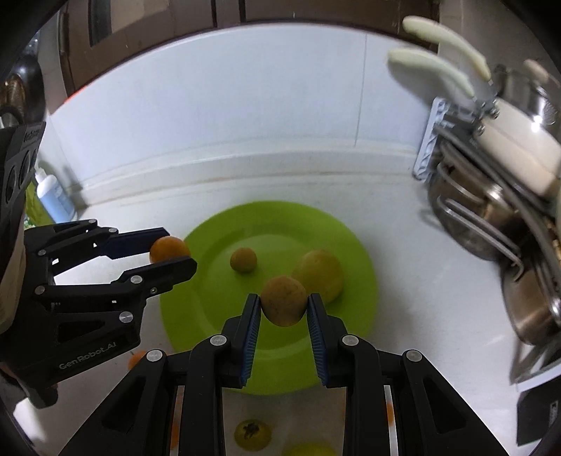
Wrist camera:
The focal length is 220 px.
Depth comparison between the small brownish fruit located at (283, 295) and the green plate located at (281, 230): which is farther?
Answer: The green plate is deeper.
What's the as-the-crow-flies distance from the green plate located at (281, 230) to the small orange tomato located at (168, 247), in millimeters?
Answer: Best guess: 148 mm.
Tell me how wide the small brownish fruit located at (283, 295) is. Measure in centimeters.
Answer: 2.4 cm or so.
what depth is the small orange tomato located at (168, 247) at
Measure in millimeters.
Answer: I'd say 140 mm.
